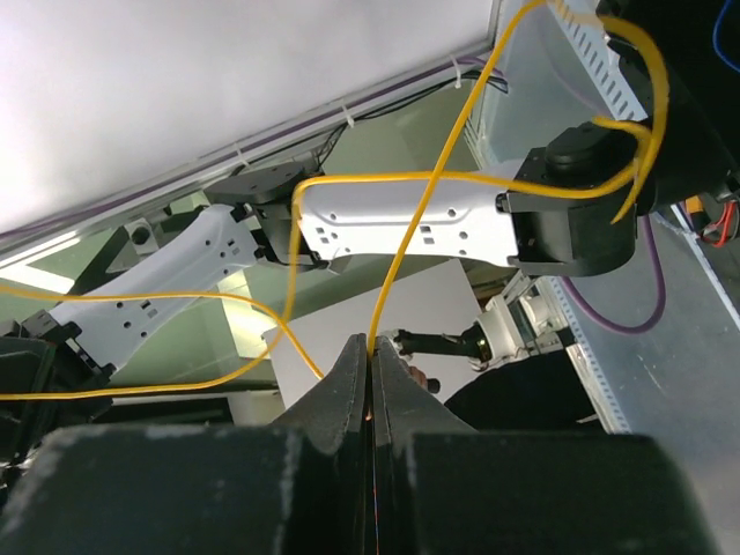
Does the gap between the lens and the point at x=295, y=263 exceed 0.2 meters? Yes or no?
Yes
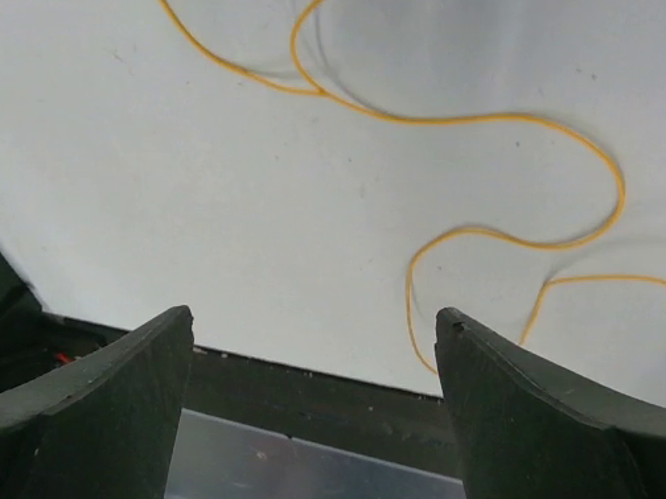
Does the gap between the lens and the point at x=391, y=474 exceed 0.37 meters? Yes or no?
Yes
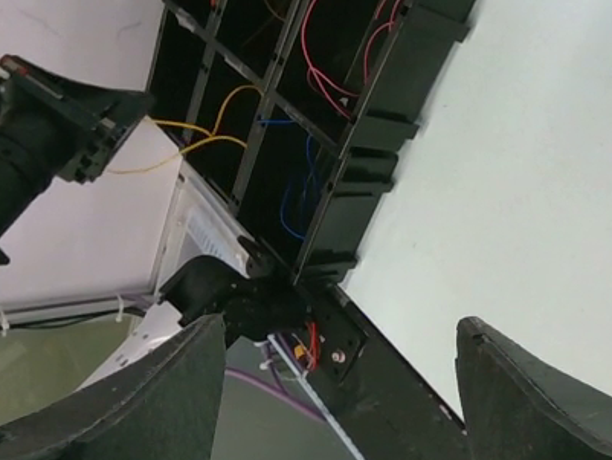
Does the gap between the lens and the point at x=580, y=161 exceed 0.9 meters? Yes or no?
No
